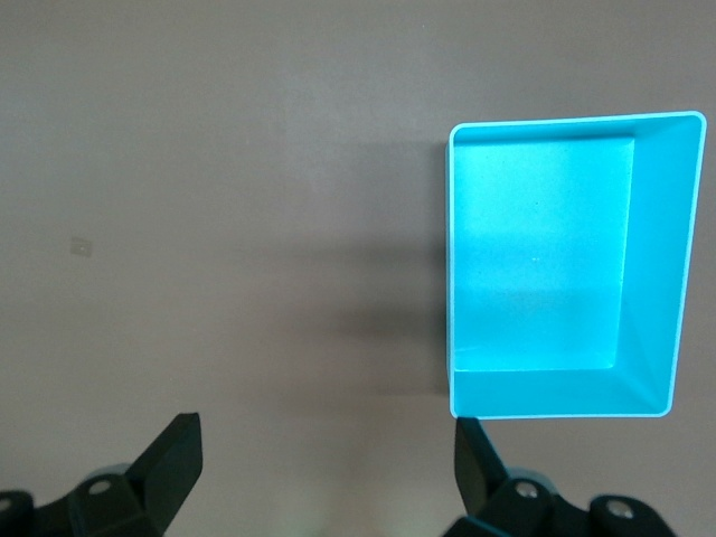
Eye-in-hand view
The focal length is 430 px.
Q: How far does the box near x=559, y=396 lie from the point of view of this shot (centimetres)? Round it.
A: About 52 cm
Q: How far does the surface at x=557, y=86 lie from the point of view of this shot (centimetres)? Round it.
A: About 50 cm
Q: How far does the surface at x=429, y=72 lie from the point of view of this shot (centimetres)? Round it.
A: About 50 cm
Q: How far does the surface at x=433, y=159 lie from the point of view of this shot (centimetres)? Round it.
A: About 52 cm
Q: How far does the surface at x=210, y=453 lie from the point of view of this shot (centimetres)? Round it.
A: About 64 cm
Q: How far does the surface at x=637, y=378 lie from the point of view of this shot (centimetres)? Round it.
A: About 53 cm
